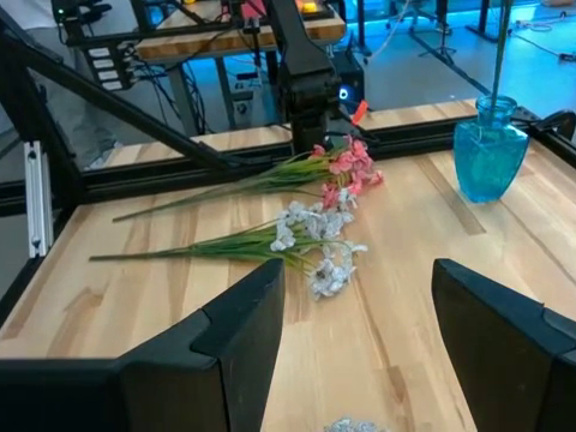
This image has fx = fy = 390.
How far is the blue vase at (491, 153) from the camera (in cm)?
49.0
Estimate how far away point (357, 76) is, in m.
2.079
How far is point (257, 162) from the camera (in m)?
0.588
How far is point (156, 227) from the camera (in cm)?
51.7
